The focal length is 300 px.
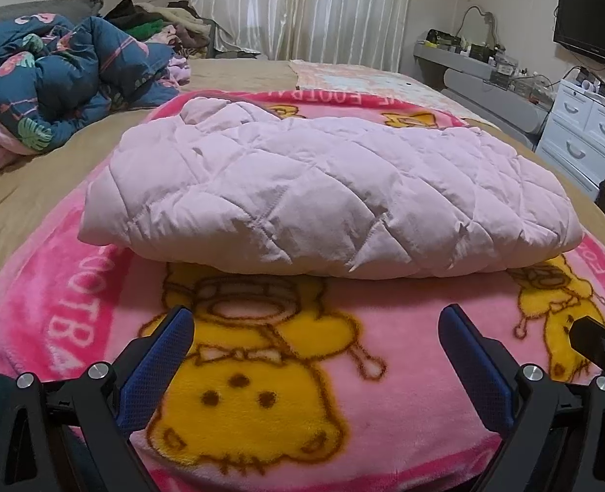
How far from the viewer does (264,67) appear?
1.318 meters

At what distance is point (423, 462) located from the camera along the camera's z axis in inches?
7.04

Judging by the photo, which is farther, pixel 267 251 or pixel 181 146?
pixel 181 146

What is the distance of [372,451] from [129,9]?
101.81 inches

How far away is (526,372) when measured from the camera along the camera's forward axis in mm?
63

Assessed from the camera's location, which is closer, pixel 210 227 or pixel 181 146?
pixel 210 227

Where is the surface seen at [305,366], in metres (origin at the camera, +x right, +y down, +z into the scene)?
(0.002, 0.095, 0.225)

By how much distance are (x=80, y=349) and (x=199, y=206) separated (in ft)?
0.560

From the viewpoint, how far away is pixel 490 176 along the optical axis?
30.7cm

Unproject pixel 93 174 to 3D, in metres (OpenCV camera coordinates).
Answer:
(-0.383, -0.121, 0.439)

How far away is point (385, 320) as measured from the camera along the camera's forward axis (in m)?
0.257

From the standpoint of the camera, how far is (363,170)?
9.98 inches

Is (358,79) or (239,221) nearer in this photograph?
(239,221)

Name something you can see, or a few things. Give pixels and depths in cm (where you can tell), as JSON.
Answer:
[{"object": "crumpled blue floral duvet", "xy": [47, 72]}, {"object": "wall TV", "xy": [603, 33]}, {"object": "bright pink cartoon blanket", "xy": [276, 384], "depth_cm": 21.3}, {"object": "pale pink quilted jacket", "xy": [330, 194], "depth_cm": 23.4}]

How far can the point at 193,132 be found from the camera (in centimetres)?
32.3

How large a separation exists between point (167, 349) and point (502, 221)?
297mm

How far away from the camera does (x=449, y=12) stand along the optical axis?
2.144 meters

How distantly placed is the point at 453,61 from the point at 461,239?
2532mm
